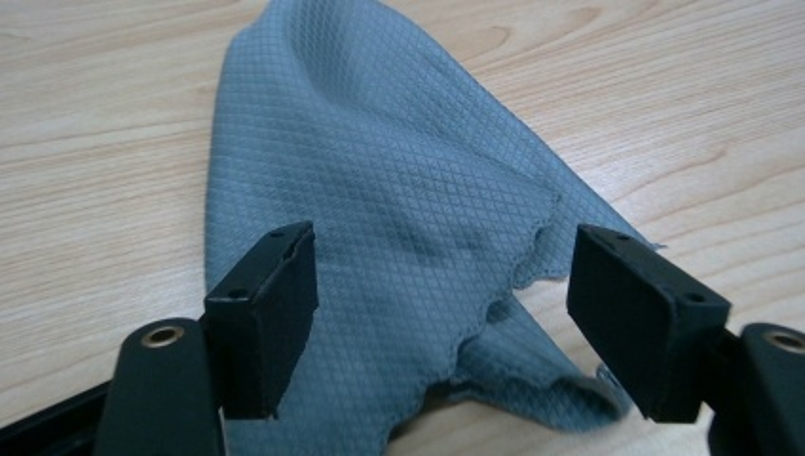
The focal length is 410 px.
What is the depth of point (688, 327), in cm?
6.6
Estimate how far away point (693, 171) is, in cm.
15.7
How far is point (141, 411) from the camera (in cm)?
5.1
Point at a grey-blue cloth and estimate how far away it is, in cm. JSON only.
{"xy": [367, 145], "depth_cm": 13.0}
